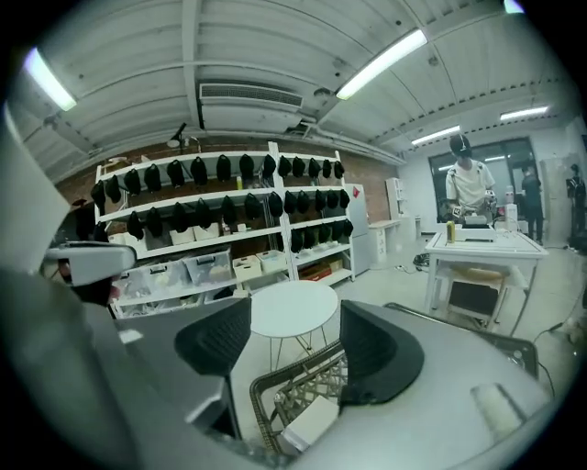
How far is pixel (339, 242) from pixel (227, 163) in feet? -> Pixel (227, 163) lies at a distance from pixel (339, 242) of about 5.7 ft.
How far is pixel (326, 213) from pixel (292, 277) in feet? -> Pixel (292, 277) lies at a distance from pixel (326, 213) of about 4.1 ft.
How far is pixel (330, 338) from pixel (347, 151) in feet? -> Pixel (347, 151) lies at a distance from pixel (330, 338) of about 11.1 ft.
